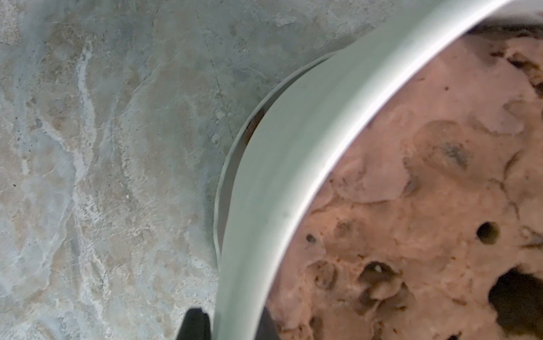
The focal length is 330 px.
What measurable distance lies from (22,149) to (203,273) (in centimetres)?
15.3

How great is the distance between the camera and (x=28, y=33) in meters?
0.20

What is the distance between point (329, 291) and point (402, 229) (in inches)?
1.22

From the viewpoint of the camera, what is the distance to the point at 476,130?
111mm

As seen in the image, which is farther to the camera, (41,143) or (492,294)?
(41,143)

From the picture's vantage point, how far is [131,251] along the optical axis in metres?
0.24

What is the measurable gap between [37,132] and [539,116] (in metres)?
0.27

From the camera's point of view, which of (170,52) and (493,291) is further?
(170,52)

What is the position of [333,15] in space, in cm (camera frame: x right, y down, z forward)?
(4.1, -9.8, 22.5)

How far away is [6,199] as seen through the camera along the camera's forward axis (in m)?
0.22

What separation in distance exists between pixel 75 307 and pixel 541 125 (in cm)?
28.0

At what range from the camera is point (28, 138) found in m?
0.22

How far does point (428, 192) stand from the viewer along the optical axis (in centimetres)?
11.5

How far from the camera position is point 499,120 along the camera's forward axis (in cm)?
11.1

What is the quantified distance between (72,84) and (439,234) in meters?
0.23

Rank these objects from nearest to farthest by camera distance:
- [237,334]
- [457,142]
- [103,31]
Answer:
[237,334] < [457,142] < [103,31]

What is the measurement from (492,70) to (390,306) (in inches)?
3.00

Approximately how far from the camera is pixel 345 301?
123 mm

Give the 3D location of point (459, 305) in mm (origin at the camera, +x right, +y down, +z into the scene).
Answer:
(59, 40, 122)

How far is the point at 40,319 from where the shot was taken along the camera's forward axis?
0.24 meters

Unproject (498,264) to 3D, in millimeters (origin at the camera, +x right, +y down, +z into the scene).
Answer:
(70, 27, 120)

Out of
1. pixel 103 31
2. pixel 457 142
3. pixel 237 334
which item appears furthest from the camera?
pixel 103 31

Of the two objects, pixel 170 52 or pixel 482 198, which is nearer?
pixel 482 198
